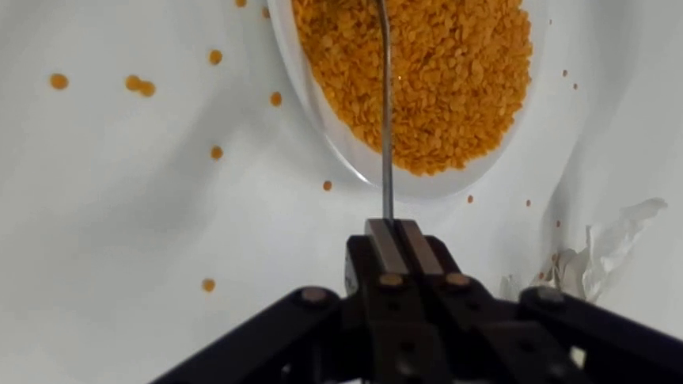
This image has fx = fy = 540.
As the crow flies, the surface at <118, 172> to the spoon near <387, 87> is 4.0 inches.
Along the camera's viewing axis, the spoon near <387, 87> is 8.0 inches out.
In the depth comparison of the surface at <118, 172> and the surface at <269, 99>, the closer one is the surface at <118, 172>.
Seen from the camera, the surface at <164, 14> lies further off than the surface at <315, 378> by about 1.4 inches.
